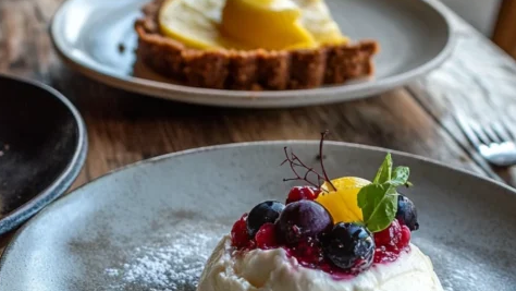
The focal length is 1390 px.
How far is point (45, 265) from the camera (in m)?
0.521
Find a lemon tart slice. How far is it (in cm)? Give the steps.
Location: (250, 32)
Edge pixels: (135, 24), (378, 45)
Size in the image = √((378 − 135)² + (45 − 24)²) = 244 px
Physical size ≈ 12.3 cm
Depth = focal length × physical size / size in the image = 1390 × 12.3 / 244 = 70.1 cm
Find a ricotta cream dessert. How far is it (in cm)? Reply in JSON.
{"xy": [326, 285], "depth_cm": 47.6}
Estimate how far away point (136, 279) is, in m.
0.528
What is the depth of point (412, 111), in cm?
68.8
